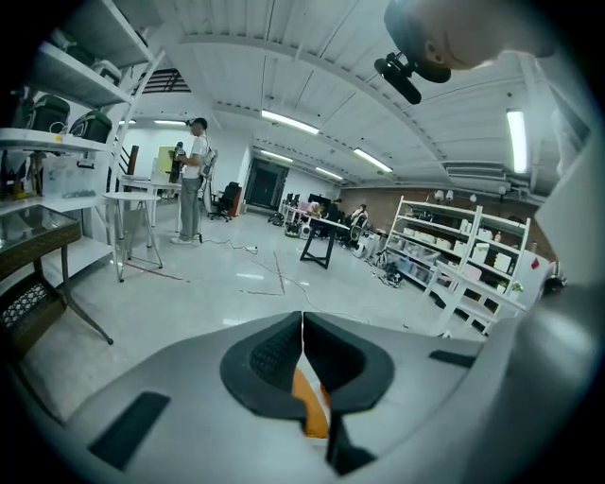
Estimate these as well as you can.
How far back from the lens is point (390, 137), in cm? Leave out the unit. 241.5
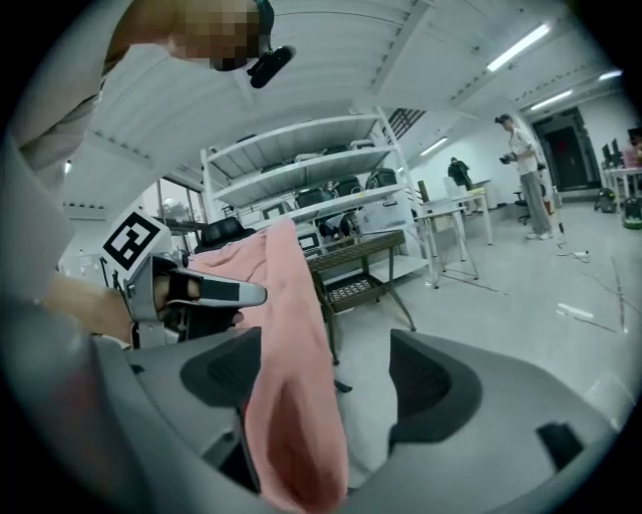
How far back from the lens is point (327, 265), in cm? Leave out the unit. 70.7
